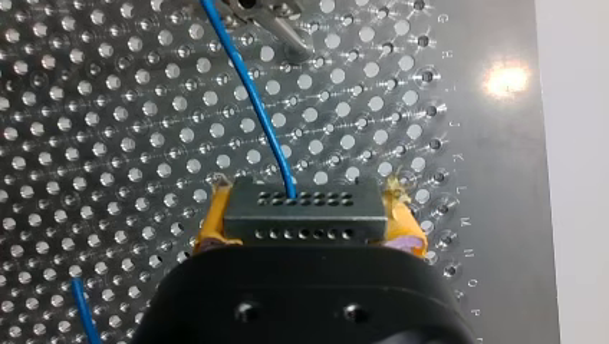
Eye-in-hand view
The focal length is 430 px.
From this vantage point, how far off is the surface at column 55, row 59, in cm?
I'd say 27.7 cm.
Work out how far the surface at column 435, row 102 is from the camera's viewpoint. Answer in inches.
10.0 in, roughly.
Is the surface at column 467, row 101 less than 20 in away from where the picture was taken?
Yes.
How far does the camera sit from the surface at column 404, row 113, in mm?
Roughly 257 mm from the viewpoint.
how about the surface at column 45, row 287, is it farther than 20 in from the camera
No.
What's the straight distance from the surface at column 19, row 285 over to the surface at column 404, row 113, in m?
Estimated: 0.296 m.
